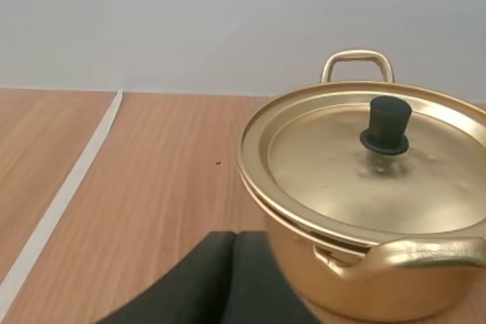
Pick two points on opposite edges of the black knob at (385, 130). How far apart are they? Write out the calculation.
Real size ≈ 3.2 cm
Endpoints: (381, 154), (393, 97)
Size in pixels = √((393 − 381)² + (154 − 97)²) = 58 px
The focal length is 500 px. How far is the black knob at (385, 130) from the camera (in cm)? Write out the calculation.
Depth = focal length × real size / size in pixels = 500 × 3.2 / 58 = 27.6 cm
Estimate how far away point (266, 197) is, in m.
0.25
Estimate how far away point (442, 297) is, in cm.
25.6
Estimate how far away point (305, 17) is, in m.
0.46
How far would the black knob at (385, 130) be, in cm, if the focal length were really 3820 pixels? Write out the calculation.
Depth = focal length × real size / size in pixels = 3820 × 3.2 / 58 = 210.8 cm
